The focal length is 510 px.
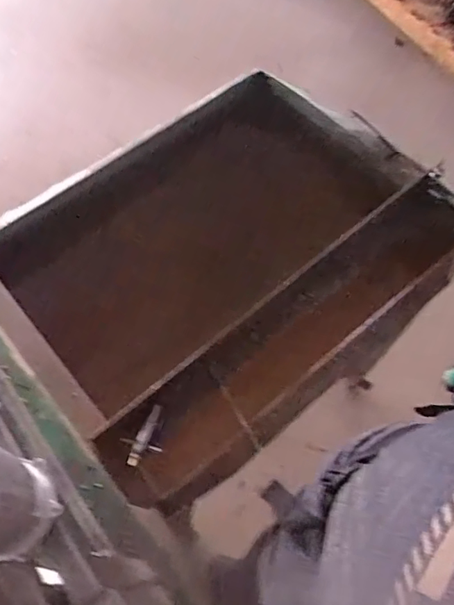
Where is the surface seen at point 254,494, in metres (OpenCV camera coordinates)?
(0.073, 0.517, 1.379)

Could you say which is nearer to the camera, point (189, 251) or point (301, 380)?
point (301, 380)

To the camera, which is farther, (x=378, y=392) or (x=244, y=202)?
(x=378, y=392)

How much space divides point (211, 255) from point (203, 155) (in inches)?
9.41

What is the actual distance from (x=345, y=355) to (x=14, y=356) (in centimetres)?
117.4

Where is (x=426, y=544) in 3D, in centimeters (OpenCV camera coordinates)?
(10.7, 13.0, 28.3)

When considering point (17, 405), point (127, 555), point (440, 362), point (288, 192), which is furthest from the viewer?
point (440, 362)

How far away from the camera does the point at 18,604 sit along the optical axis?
61.8 cm

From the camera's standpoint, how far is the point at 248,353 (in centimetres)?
79.5

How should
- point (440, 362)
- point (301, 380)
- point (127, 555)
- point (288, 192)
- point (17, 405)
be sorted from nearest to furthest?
point (301, 380) < point (288, 192) < point (127, 555) < point (17, 405) < point (440, 362)

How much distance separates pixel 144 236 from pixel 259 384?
502mm

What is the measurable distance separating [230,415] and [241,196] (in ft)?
1.75

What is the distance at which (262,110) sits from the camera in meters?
1.08

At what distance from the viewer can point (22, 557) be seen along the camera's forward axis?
2.075 feet

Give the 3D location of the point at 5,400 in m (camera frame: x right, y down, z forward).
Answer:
(-0.633, 0.280, 1.407)

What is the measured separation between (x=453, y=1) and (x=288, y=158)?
172.9cm

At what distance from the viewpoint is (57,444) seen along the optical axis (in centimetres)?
145.6

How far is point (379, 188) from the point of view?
109.7cm

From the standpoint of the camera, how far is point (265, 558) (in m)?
0.61

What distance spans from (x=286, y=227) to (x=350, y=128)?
247 millimetres

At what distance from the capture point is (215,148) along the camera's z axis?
104.7 cm

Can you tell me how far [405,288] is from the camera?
2.824ft

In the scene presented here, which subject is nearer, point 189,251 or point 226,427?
point 226,427
